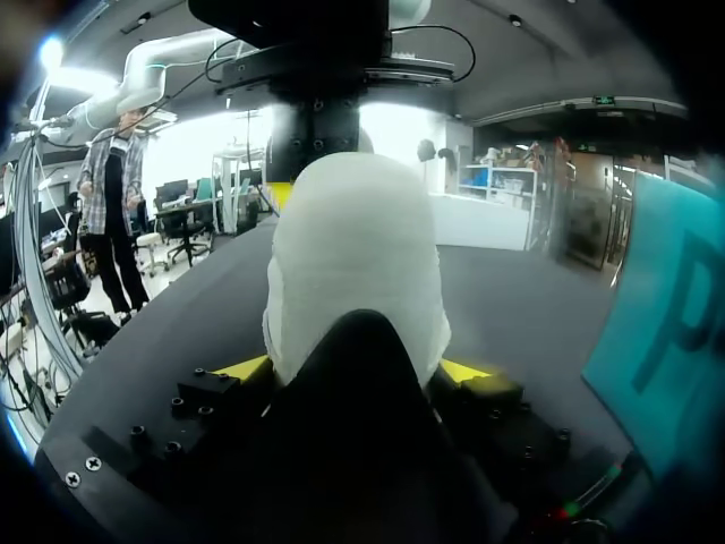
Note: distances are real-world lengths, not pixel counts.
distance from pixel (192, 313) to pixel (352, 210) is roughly 8.1 in
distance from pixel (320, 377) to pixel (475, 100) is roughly 205.6 in
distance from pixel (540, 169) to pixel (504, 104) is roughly 64.0 in
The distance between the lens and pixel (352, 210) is 2.7 in.
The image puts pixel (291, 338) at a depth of 3.0 in.
